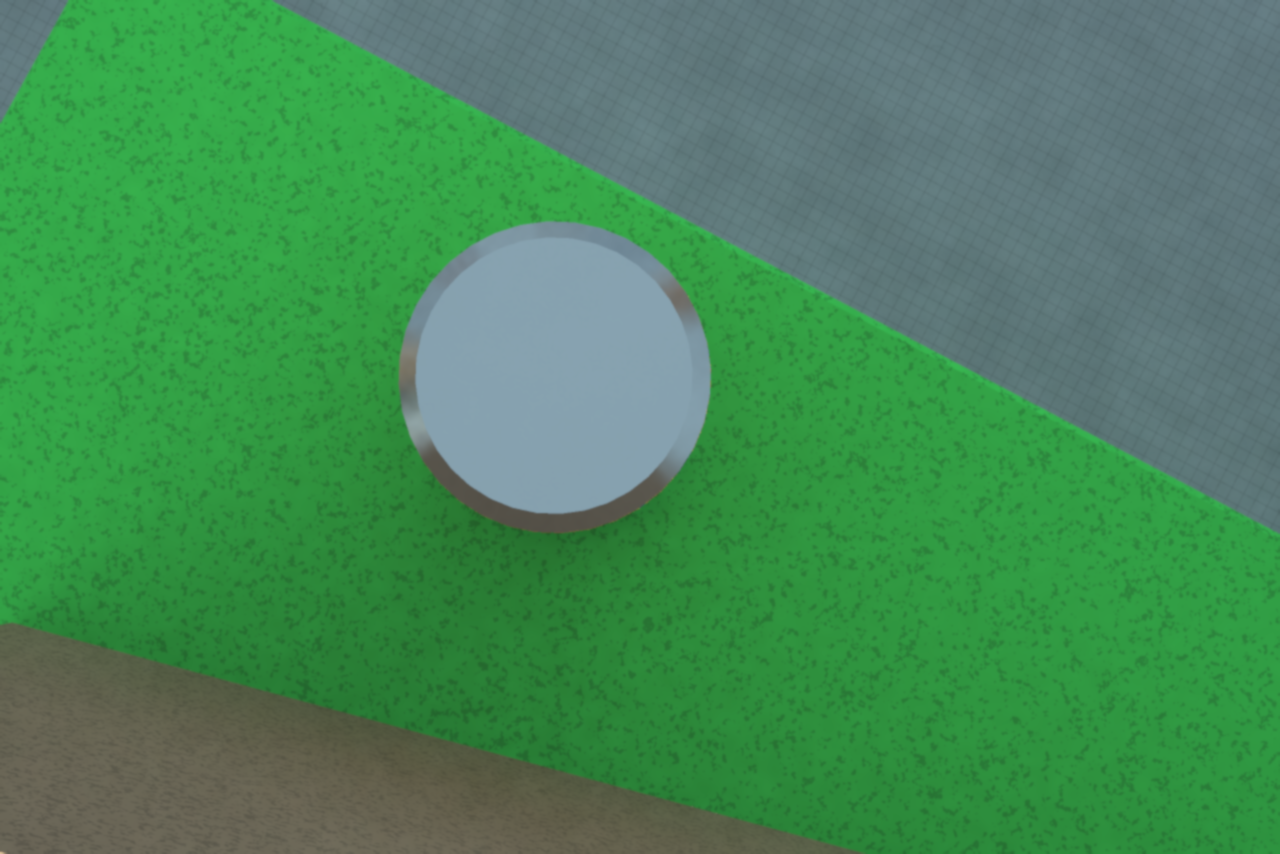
<question>With the gripper opened to 200 mm, will the can seen at x=554, y=377 fit between the fingers?</question>
<answer>yes</answer>
<question>Looking at this photo, what's the depth of the can seen at x=554, y=377? Roughly is fine.</question>
<answer>372 mm</answer>
